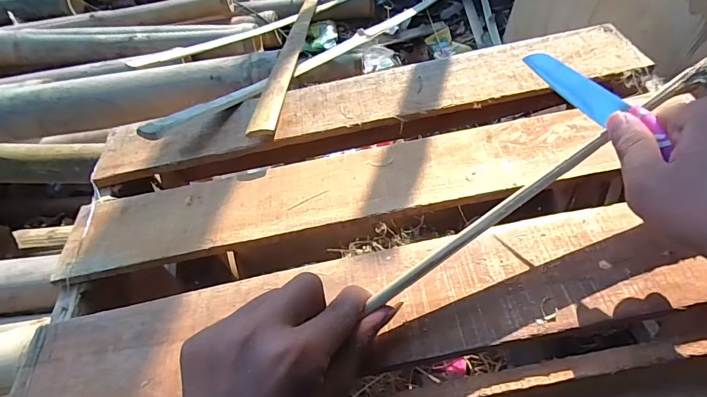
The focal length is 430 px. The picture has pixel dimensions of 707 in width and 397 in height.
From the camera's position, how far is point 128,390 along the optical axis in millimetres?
287

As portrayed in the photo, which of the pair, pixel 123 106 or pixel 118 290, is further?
pixel 123 106

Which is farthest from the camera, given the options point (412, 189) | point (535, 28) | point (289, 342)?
point (535, 28)

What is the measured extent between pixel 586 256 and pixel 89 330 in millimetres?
363

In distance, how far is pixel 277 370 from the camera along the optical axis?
7.67 inches

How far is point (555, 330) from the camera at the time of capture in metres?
0.263

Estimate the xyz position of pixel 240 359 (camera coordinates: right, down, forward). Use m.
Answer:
(-0.052, 0.076, 0.201)

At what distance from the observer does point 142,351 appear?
0.303 meters

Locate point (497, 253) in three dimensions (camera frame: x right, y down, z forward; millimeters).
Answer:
(105, 40, 305)

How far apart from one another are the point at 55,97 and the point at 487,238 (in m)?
0.620

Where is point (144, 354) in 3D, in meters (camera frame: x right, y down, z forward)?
(-0.145, 0.109, 0.301)

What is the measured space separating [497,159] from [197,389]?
29.0cm

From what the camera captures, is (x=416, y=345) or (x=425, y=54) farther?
(x=425, y=54)

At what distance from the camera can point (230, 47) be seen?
909 mm

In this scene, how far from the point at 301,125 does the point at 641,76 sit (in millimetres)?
347

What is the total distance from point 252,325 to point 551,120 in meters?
0.331

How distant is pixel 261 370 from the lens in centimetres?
19.7

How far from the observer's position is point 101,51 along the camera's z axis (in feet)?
3.068

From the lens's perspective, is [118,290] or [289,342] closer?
[289,342]

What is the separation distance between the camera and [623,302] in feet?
0.874

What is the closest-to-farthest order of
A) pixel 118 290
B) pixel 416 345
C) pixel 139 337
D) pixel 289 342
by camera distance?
pixel 289 342 → pixel 416 345 → pixel 139 337 → pixel 118 290

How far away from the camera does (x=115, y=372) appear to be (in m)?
0.298

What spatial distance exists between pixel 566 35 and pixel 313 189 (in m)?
0.339
